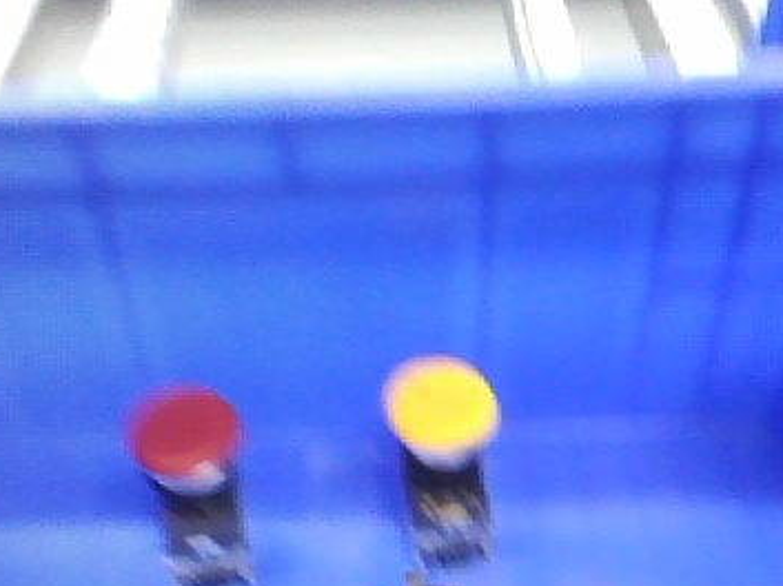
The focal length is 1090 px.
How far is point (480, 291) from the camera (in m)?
0.42
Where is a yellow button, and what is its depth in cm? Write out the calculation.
Position in the image: (442, 405)
Endpoints: (387, 405), (497, 405)
Apparent span = 497 - 387 = 110 px
True span: about 3.9 cm
Depth = focal length * true span / apparent span = 1090 * 3.9 / 110 = 38.6 cm
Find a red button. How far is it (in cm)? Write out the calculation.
Position in the image: (185, 427)
Endpoints: (131, 447), (237, 415)
Apparent span = sqrt((237 - 131)^2 + (447 - 415)^2) = 111 px
True span: about 3.7 cm
Depth = focal length * true span / apparent span = 1090 * 3.7 / 111 = 36.3 cm
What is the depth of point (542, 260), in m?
0.41
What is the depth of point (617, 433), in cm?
46.8
